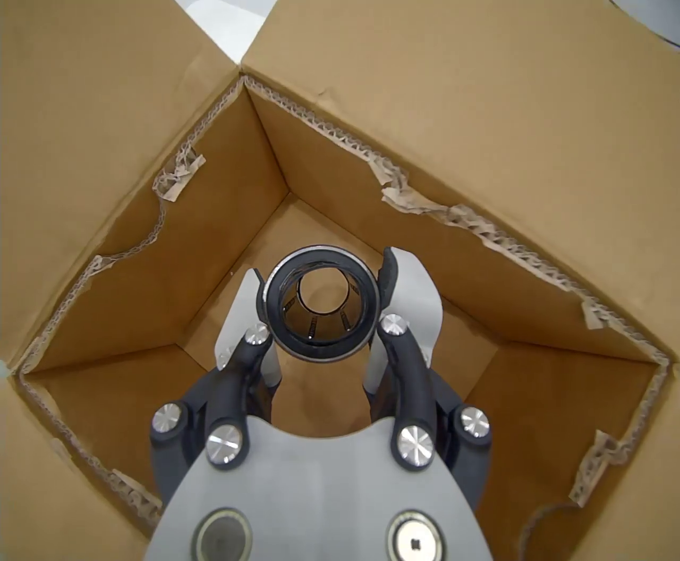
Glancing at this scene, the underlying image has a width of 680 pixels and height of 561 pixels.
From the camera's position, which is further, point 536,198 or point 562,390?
point 562,390

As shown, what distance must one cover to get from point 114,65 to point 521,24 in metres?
0.205

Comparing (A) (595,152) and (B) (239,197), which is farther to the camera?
(B) (239,197)

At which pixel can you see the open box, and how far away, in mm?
(452,106), 121 mm

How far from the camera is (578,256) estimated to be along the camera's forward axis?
0.374ft

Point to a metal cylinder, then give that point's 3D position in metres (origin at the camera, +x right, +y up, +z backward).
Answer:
(321, 353), at (-0.004, -0.032, -0.097)

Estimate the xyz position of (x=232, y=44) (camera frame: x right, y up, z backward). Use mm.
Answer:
(-139, 323, -342)

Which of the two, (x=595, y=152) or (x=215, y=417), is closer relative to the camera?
(x=215, y=417)

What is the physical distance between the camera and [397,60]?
0.409 feet

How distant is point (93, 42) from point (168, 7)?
4.3 centimetres

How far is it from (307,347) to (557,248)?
0.422 ft

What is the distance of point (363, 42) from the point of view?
12.8 cm

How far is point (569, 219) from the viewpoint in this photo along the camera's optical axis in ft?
0.372

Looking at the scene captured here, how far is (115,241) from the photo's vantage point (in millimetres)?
143

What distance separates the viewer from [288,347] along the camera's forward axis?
0.329ft

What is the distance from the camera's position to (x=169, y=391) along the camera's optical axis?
20.9cm

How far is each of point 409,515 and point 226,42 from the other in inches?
19.95

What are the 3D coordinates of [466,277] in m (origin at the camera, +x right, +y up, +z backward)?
(0.103, -0.005, -0.188)

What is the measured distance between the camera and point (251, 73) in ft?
0.476
